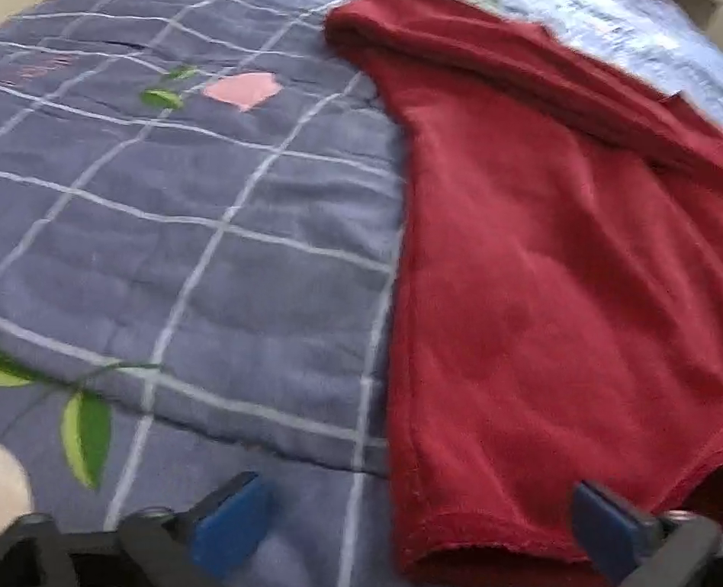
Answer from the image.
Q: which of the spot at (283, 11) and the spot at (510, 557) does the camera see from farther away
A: the spot at (283, 11)
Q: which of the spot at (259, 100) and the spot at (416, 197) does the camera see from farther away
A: the spot at (259, 100)
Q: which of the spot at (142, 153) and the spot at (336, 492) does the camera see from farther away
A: the spot at (142, 153)
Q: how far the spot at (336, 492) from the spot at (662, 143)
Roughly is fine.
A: 0.34 m
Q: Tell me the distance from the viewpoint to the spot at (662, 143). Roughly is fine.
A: 0.35 m
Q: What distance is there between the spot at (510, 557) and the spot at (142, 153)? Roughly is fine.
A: 0.22 m
